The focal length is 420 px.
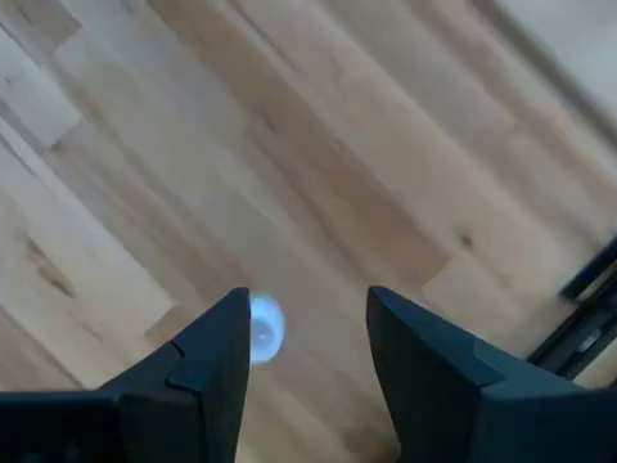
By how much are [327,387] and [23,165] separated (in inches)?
10.68

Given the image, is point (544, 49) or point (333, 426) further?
point (544, 49)

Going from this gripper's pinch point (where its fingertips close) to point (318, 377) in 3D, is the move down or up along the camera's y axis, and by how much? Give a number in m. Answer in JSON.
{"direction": "down", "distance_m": 0.086}

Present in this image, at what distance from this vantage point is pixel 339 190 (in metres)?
0.304

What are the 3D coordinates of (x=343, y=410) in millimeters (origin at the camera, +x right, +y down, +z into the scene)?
(25, 128, 300)

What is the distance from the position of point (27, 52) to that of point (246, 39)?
0.525ft

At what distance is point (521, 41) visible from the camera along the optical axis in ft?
1.047

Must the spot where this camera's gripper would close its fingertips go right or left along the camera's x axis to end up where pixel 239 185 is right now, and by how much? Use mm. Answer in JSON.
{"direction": "left", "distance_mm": 52}

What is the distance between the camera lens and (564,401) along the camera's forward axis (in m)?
0.047

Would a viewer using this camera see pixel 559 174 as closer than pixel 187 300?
No

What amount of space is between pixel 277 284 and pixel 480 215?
156 millimetres

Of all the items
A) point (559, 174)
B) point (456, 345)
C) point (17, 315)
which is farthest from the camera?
point (559, 174)

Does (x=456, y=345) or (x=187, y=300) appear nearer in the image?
(x=456, y=345)

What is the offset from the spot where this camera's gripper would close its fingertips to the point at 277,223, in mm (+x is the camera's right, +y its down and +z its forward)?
(-25, -25, 190)

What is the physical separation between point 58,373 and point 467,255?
12.05 inches

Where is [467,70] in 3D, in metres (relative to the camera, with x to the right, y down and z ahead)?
(0.116, -0.119, 0.315)

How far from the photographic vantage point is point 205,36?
0.298 metres

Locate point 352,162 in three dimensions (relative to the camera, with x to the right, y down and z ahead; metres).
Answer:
(0.032, -0.050, 0.306)

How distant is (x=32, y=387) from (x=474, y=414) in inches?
12.70

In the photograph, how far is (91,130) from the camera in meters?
0.289

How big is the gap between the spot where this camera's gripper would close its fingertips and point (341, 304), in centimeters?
19.7

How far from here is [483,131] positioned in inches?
12.39

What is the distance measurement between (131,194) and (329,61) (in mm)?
173

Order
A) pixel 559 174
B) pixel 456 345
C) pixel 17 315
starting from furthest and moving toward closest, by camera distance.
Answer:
pixel 559 174 > pixel 17 315 > pixel 456 345

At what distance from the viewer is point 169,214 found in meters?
0.293

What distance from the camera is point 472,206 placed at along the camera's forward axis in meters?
0.312

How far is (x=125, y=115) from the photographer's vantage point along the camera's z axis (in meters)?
0.292
